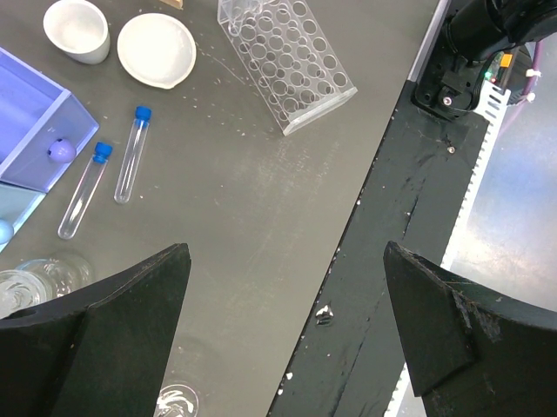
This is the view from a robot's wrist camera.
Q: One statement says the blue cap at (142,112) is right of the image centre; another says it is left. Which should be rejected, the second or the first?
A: the first
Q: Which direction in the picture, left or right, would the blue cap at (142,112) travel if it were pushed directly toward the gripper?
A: right
